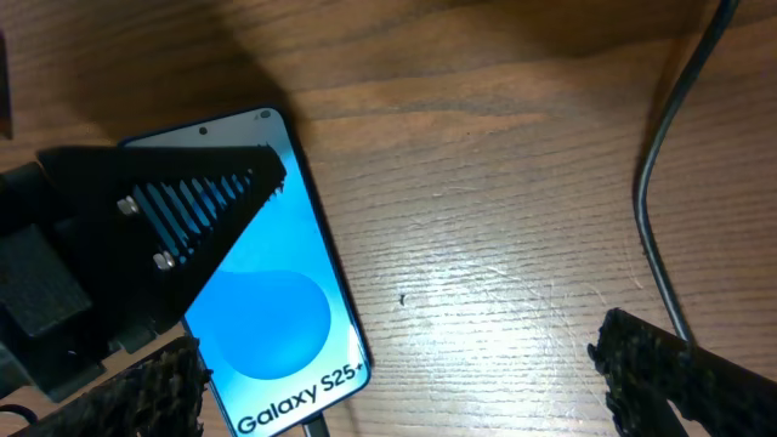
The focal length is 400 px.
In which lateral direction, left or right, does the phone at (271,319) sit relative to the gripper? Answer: left
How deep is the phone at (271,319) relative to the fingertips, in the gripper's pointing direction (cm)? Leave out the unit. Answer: 8.3
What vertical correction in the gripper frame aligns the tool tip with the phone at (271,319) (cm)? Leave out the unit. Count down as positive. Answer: 5.5
